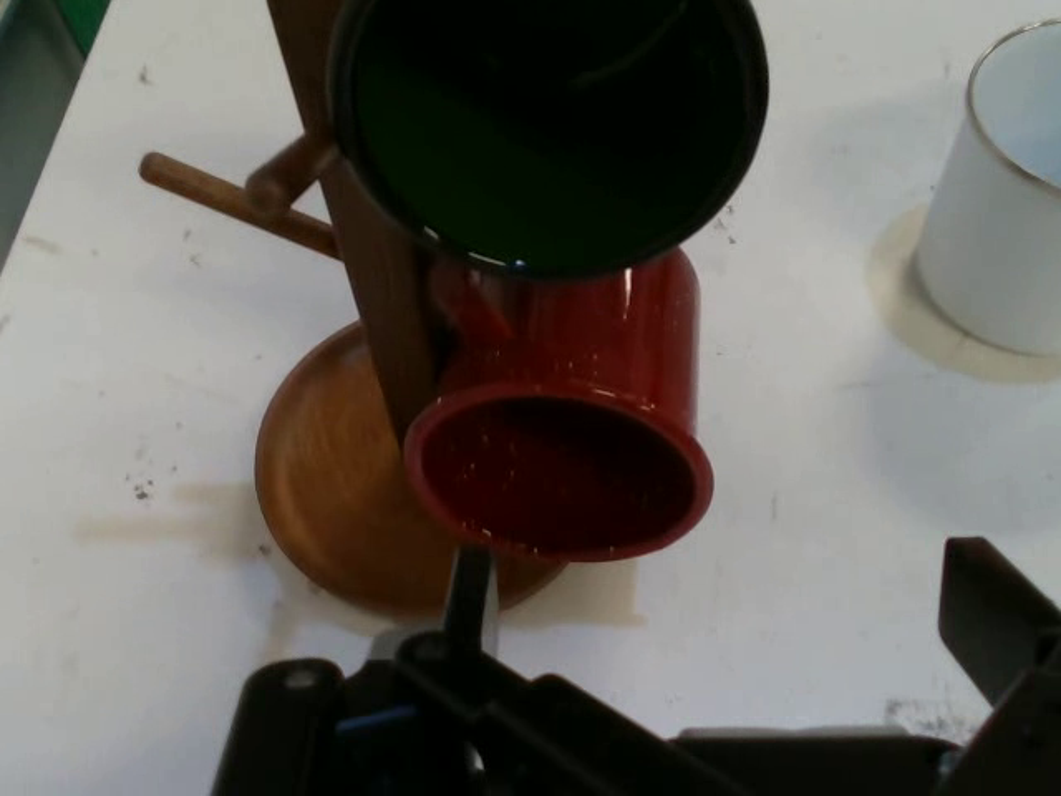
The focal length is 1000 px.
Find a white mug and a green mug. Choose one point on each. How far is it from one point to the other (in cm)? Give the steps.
White mug: pixel (1002, 216), depth ≈ 38.9 cm
Green mug: pixel (547, 123), depth ≈ 26.4 cm
Gap across the image ≈ 17.7 cm
Depth gap = 38.9 − 26.4 = 12.5 cm
Straight-line distance = √(gap across the image² + depth gap²) = √(17.7² + 12.5²) = 21.7 cm
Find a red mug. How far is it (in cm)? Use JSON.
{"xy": [572, 425], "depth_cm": 38.2}
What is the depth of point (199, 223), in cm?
50.9
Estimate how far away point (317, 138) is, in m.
0.224
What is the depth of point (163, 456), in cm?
43.3
